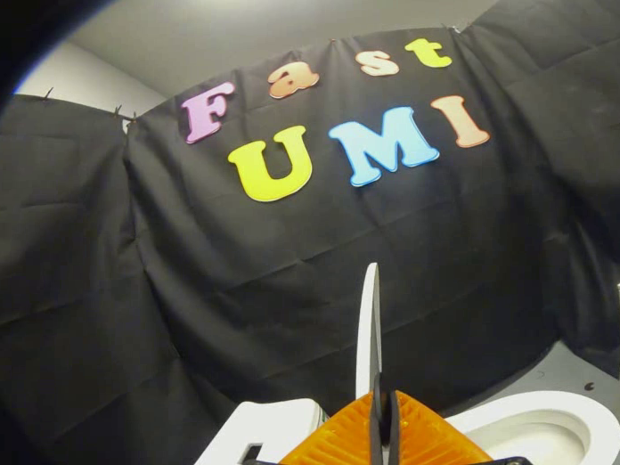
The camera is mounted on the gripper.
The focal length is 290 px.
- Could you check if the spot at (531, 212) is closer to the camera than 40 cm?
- Nope.
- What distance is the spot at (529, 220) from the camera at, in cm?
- About 98.4 cm.
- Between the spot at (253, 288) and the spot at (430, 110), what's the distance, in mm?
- About 1094 mm.
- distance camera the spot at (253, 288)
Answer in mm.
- About 1041 mm.
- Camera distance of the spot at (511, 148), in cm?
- About 99.8 cm.
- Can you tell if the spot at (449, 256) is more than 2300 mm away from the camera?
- Nope.
